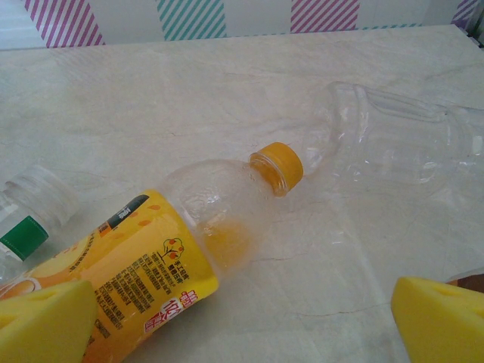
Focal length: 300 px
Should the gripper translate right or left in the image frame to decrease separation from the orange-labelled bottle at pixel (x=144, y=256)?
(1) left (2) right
(1) left
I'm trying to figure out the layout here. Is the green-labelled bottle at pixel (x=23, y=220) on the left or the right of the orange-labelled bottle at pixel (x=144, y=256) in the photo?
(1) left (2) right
(1) left
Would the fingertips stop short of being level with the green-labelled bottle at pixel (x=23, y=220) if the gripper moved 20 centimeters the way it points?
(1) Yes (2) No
(2) No
